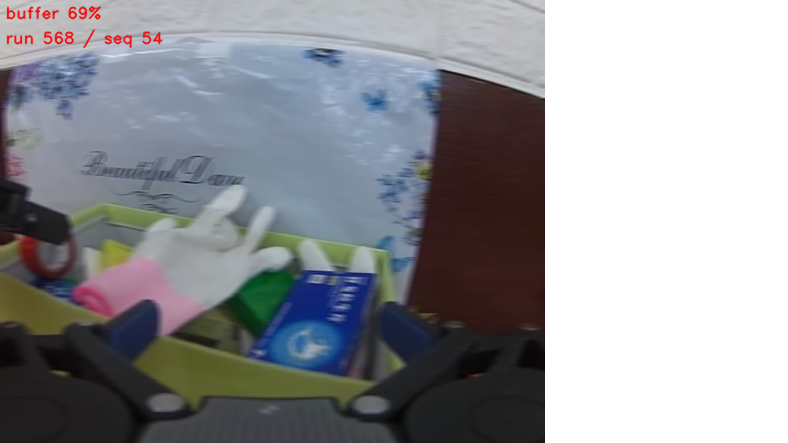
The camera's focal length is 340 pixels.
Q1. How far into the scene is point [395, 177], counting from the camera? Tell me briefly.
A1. Estimated at 26.2 centimeters.

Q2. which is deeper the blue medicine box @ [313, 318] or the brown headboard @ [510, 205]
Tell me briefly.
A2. the brown headboard

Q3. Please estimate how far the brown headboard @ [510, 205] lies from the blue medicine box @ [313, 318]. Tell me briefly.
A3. Straight line: 19.2 centimeters.

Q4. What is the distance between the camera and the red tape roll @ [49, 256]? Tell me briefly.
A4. Looks like 23.3 centimeters.

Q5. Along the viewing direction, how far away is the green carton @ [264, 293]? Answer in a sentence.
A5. I'd estimate 24.6 centimeters.

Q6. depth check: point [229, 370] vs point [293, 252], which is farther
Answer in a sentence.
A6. Point [293, 252] is the more distant one.

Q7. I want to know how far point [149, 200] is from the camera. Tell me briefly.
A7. Depth: 31.8 centimeters.

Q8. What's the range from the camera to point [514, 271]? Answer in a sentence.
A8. I'd say 25.5 centimeters.

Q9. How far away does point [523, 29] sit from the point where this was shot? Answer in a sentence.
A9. That's 21.7 centimeters.

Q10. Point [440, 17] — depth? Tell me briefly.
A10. Maybe 23.7 centimeters.

